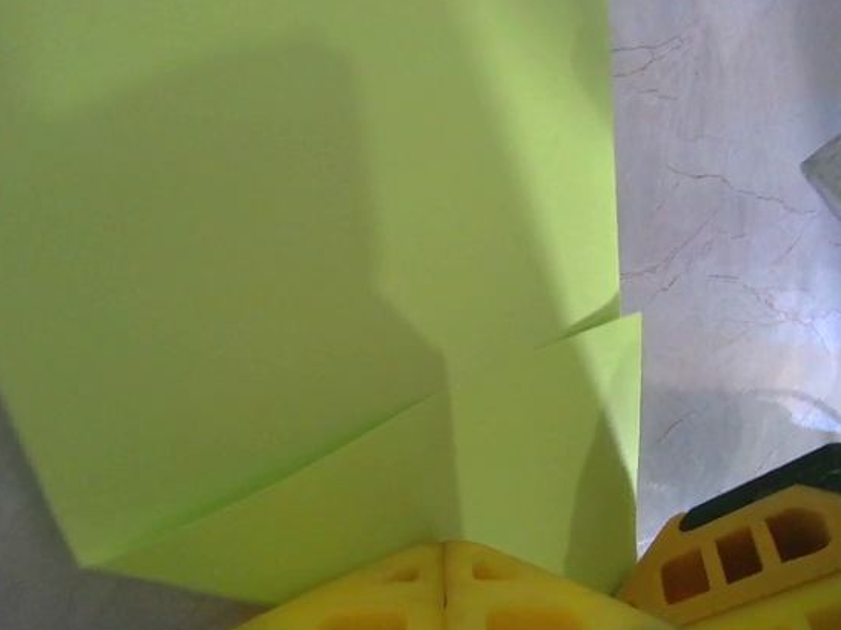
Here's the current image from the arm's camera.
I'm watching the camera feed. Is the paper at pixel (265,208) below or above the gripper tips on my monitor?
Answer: Above.
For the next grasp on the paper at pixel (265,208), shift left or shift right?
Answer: Left.
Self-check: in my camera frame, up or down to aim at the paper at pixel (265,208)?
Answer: Up.
